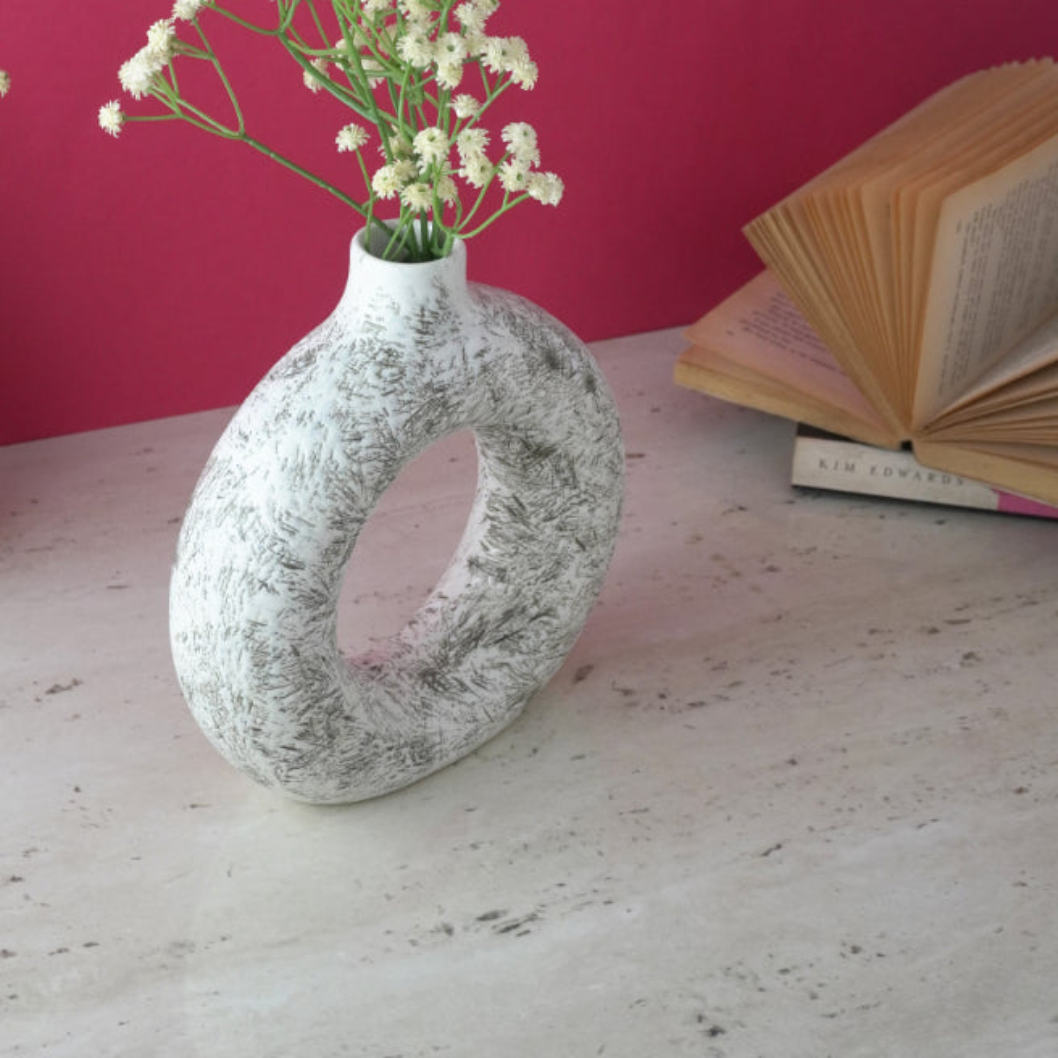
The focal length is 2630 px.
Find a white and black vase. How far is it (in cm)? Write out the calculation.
Position in the image: (336, 484)
Endpoints: (268, 784), (515, 295)
Span in the image = √((515 − 268)² + (784 − 295)²) = 548 px
Physical span ≈ 17.7 cm
Distance = focal length × physical span / span in the image = 2630 × 17.7 / 548 = 84.9 cm
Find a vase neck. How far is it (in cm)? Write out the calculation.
Position in the image: (404, 279)
Endpoints: (345, 281), (465, 279)
Span in the image = √((465 − 345)² + (281 − 279)²) = 120 px
Physical span ≈ 3.8 cm
Distance = focal length × physical span / span in the image = 2630 × 3.8 / 120 = 83.3 cm
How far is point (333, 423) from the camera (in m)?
0.825
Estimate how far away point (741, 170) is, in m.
1.189
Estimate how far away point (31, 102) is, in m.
1.033
